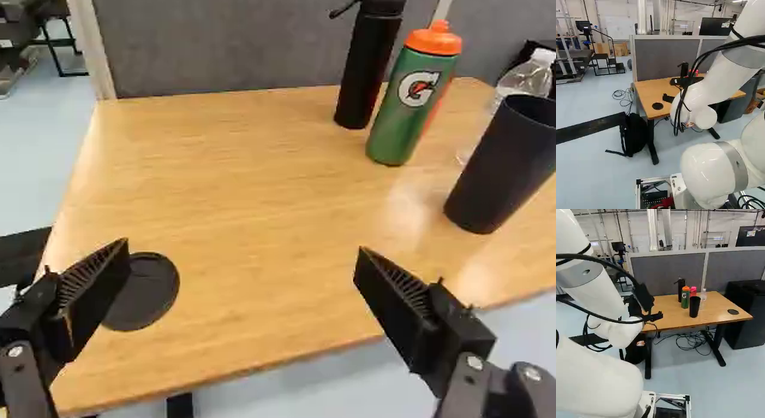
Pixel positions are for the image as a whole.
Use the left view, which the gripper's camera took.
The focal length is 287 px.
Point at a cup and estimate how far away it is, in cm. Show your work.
Location: (514, 168)
Edge pixels: (483, 134), (539, 187)
Apparent size = √((539 - 483)² + (187 - 134)²) = 77 px
True size ≈ 8.7 cm
Distance from the camera = focal length × true size / apparent size = 287 × 8.7 / 77 = 32.4 cm
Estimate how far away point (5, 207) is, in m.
1.378
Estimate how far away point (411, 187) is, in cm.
46.8
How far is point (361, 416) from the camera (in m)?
0.789
